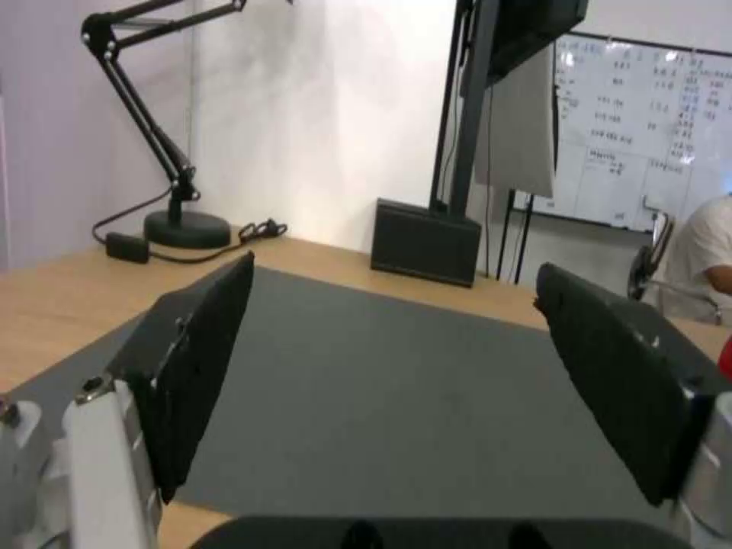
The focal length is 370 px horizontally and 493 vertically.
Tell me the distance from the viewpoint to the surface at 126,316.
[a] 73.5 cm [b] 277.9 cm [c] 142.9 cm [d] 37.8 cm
d
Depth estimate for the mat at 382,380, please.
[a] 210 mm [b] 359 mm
b
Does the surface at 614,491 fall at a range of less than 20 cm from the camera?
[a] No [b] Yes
a
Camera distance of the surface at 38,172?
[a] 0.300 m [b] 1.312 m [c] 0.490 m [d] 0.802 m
d
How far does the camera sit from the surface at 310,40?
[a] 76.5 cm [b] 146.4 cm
a
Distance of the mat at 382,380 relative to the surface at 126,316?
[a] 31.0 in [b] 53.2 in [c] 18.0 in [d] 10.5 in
d
